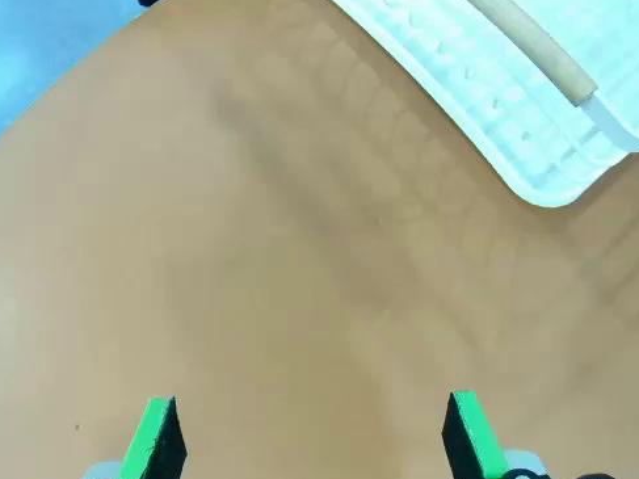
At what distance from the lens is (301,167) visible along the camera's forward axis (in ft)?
1.020

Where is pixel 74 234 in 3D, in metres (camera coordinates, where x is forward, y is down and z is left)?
(0.319, -0.006, 0.180)

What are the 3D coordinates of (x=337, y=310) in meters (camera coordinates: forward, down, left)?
(0.291, 0.044, -0.011)

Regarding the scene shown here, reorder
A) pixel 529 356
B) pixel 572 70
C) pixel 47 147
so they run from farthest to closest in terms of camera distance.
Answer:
pixel 47 147 → pixel 529 356 → pixel 572 70

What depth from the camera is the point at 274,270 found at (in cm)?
29.9

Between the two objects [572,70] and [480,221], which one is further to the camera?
[480,221]

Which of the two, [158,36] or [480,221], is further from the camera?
[158,36]

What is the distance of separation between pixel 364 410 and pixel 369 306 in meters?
0.064

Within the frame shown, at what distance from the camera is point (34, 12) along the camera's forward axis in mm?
1306

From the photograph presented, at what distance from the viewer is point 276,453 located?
0.909 ft

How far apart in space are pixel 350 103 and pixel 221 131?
0.092m

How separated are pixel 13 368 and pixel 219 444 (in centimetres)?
17.7

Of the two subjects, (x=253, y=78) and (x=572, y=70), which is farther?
(x=253, y=78)

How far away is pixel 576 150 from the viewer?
29.0cm

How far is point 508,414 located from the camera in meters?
0.268

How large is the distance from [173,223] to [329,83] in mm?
144

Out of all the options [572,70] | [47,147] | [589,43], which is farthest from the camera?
[47,147]

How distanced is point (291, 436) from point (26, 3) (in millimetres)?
1756

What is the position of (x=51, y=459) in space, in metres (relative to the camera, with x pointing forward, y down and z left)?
(0.288, 0.161, 0.200)

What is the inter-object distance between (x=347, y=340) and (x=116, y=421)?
6.66 inches

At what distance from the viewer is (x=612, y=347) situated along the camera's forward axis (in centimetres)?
26.8

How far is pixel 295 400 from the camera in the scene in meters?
0.283

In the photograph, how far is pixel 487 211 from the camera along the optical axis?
293mm
